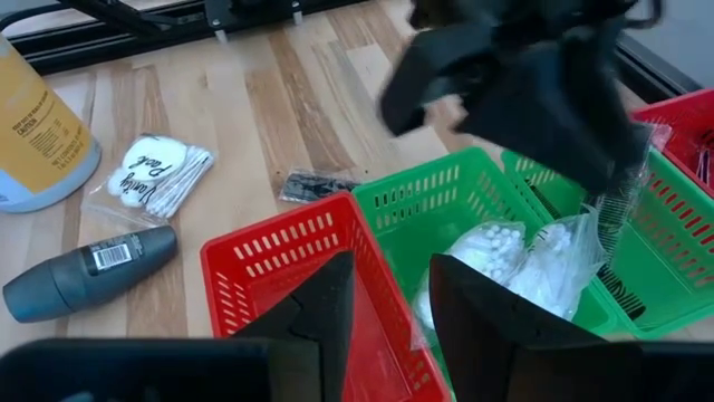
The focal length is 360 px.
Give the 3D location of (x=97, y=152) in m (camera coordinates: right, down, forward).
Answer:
(-0.271, -0.052, 0.372)

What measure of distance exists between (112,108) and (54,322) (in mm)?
253

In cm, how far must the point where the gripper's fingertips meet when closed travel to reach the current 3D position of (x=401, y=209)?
19.2

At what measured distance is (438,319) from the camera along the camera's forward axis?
95 millimetres

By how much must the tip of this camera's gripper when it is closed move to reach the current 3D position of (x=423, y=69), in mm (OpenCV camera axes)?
(15, -70, 31)

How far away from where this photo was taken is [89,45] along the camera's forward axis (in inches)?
18.46

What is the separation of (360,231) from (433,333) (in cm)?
8.2

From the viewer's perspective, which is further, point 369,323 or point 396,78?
point 369,323

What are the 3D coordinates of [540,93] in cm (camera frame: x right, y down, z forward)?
(8.5, -5.1, 16.8)

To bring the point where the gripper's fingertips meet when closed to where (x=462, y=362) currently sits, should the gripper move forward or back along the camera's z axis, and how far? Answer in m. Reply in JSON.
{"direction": "back", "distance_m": 0.029}

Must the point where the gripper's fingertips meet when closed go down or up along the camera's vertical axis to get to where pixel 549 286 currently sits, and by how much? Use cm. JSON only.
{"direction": "down", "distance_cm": 2.5}

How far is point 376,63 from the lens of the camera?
44.5cm

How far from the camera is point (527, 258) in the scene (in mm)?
200

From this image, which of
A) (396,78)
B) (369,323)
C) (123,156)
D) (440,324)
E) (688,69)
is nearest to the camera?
(440,324)

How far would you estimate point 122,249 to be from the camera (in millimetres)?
283

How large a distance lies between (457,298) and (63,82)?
1.881ft

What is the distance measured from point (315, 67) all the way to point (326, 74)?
0.021 metres

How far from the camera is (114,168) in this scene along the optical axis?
14.57 inches

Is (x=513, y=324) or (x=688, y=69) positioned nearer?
(x=513, y=324)

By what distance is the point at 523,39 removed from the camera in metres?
0.169

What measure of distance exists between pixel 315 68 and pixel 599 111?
33.4 centimetres

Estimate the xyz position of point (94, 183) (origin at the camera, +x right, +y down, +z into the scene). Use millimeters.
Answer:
(-264, -19, 358)

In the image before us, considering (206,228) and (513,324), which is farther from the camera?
(206,228)

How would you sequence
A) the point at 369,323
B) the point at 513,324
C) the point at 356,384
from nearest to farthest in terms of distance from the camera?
1. the point at 513,324
2. the point at 356,384
3. the point at 369,323

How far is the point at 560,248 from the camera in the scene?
207 millimetres

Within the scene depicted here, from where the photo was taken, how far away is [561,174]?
18.7 cm

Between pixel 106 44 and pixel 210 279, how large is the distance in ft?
1.364
